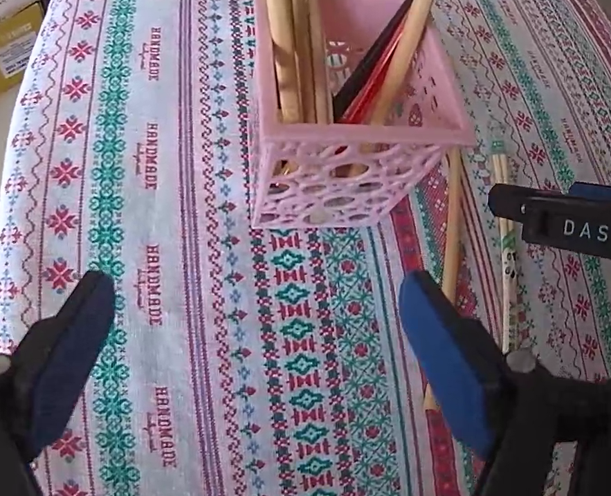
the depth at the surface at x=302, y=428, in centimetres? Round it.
19 cm
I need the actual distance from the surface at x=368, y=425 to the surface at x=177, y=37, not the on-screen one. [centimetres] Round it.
25 cm
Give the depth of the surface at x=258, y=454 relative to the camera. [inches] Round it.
7 in
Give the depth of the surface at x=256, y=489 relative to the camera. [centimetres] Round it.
18 cm
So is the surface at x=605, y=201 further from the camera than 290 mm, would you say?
No
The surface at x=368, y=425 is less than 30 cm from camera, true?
Yes
